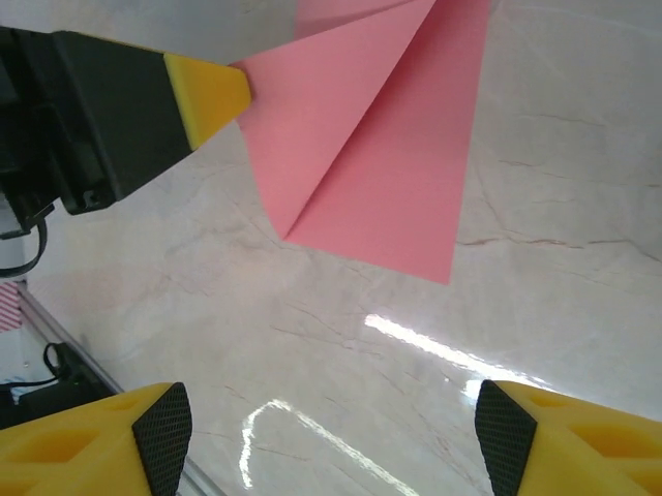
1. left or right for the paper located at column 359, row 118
right
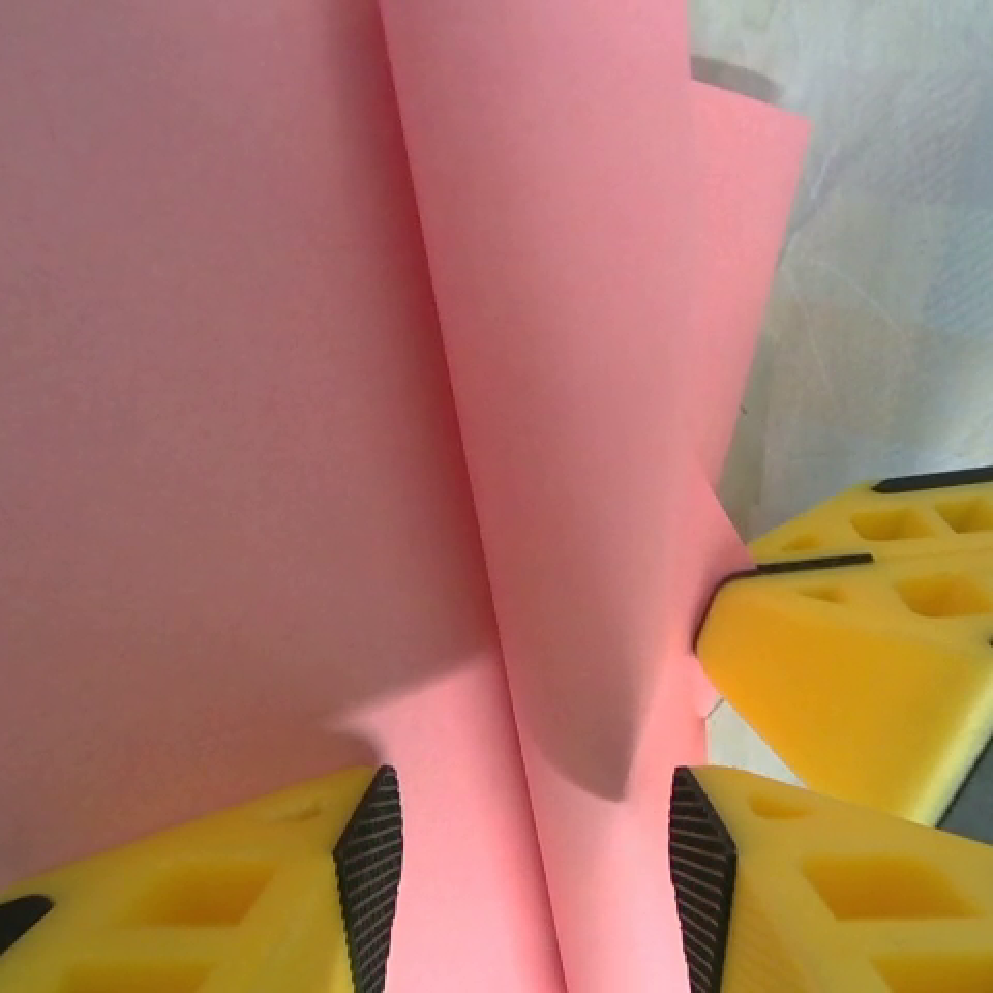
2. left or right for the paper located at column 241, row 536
left
